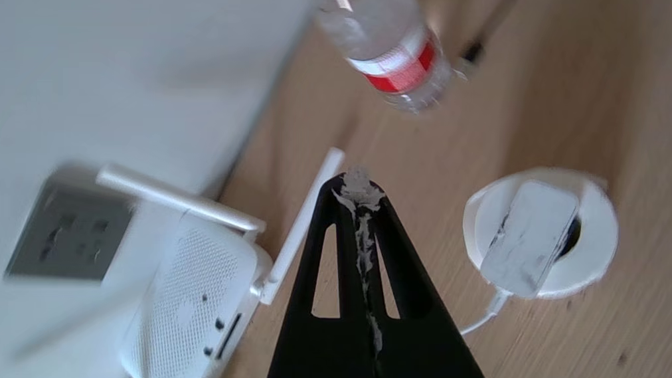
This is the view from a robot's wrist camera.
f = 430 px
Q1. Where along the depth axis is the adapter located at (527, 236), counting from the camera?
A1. 25.1 cm.

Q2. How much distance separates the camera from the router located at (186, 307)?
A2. 47.8 cm.

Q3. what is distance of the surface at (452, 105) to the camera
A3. 41.7 cm.

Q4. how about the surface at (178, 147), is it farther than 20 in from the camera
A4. No.

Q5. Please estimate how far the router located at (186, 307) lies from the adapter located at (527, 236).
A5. 37.5 cm.

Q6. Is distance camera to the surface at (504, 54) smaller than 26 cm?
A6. No.

